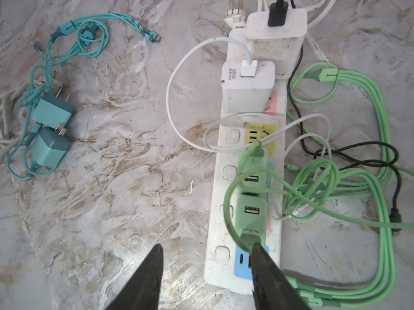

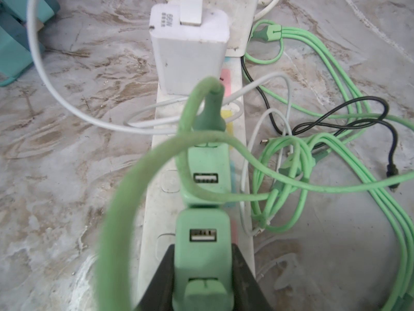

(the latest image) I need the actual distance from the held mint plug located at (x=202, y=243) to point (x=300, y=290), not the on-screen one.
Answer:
12.0 cm.
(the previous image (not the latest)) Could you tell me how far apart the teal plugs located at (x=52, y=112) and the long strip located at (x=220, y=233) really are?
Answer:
30.6 cm.
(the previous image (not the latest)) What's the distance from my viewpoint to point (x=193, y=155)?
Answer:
24.8 cm.
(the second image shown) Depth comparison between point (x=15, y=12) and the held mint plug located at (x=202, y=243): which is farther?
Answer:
Point (x=15, y=12).
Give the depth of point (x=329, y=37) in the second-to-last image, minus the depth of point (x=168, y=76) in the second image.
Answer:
10.7 cm.
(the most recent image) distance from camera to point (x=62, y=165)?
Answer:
15.7 cm.
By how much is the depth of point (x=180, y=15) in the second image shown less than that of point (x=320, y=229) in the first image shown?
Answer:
9.8 cm.
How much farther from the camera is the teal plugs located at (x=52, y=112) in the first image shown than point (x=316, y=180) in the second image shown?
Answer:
10.5 cm.
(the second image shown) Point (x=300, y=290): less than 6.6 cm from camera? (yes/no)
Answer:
No.
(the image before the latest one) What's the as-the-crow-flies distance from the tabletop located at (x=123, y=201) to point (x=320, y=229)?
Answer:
26.0 cm.
